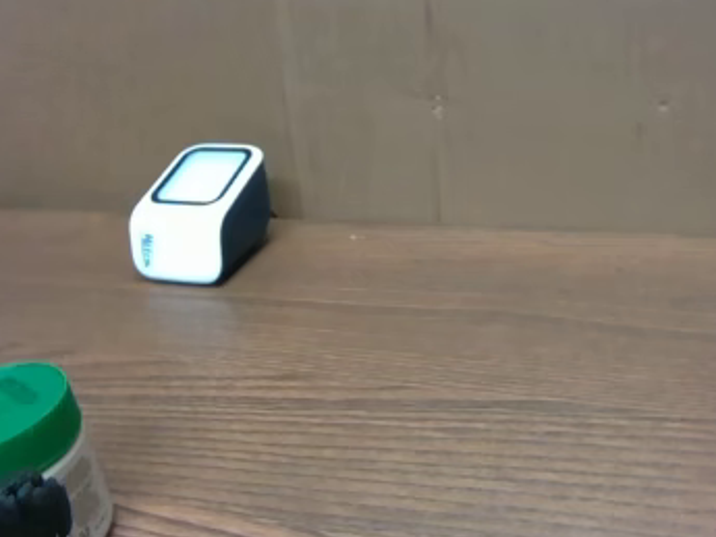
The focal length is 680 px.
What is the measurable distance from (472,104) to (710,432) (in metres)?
0.346

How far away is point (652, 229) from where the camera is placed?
0.585 metres

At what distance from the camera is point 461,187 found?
24.79 inches

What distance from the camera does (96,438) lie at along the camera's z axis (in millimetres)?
414

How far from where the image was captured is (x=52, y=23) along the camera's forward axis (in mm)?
709

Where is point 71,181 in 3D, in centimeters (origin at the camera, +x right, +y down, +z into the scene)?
(-32.5, -10.0, 79.5)

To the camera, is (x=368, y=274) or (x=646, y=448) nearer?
(x=646, y=448)

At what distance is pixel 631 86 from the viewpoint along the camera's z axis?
1.769 feet

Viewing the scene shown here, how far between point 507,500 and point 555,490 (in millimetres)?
26

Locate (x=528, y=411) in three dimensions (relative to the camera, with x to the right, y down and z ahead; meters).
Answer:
(0.101, 0.084, 0.391)

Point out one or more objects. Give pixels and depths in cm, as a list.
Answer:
- white scanner (200,212): 56.7 cm

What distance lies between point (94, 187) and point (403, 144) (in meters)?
0.376

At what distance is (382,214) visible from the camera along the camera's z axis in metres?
0.671

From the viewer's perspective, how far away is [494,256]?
1.898 feet

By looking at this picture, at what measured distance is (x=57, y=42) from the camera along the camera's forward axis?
718mm

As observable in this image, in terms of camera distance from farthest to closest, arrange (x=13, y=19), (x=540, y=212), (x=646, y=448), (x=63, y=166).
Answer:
(x=63, y=166), (x=13, y=19), (x=540, y=212), (x=646, y=448)

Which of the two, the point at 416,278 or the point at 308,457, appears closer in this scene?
the point at 308,457

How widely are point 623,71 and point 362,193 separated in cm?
26.6
